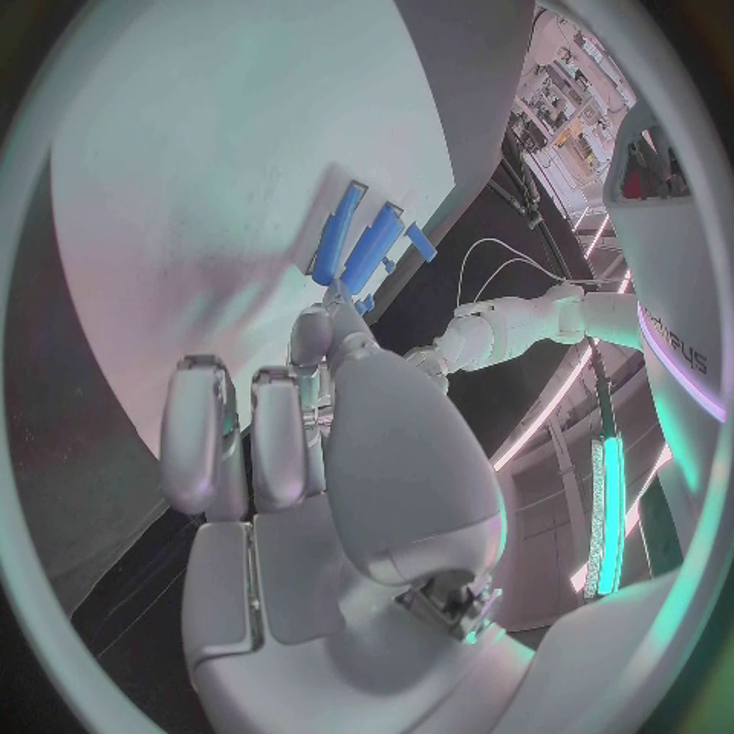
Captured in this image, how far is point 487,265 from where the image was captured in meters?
0.609

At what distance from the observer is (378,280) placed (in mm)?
316

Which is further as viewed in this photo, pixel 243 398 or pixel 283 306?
pixel 243 398

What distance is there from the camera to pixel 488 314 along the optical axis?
378 millimetres

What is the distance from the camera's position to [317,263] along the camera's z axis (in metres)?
0.116

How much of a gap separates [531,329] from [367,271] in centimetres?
43.8

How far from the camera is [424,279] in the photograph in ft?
2.315

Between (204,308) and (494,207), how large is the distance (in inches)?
32.09

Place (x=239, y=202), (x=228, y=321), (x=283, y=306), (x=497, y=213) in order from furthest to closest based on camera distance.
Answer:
(x=497, y=213), (x=283, y=306), (x=228, y=321), (x=239, y=202)

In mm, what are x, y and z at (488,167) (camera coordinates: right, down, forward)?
(307, -379, 345)

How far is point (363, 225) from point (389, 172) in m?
0.043

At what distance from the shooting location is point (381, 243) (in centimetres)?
13.6

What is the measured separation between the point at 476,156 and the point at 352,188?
300 mm

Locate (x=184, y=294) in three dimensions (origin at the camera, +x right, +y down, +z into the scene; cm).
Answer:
(-7.7, -2.5, 6.9)

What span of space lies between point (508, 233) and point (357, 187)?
0.742m

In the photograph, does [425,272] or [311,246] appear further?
[425,272]

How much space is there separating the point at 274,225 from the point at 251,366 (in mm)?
117

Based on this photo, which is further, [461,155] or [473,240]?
[473,240]

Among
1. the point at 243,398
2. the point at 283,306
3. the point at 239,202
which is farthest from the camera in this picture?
the point at 243,398

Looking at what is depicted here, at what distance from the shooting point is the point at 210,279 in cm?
7.7

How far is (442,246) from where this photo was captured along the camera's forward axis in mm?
646

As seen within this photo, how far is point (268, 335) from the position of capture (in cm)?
16.5

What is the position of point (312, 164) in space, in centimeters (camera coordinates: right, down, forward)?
(-2.2, -7.6, 7.7)
